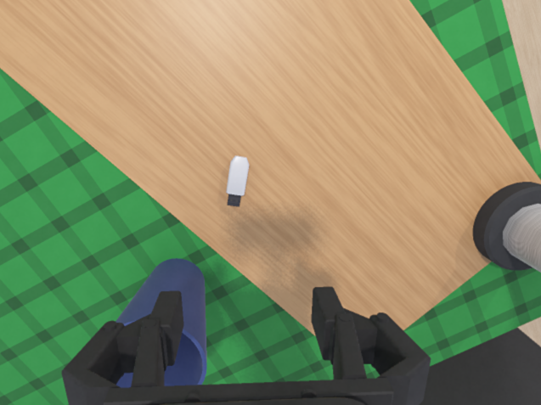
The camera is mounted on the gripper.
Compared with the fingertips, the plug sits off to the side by 6 mm left.
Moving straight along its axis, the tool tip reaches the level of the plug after 168 mm.
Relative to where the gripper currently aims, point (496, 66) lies 226 mm right and 117 mm up.
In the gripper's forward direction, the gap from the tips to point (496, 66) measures 180 mm.
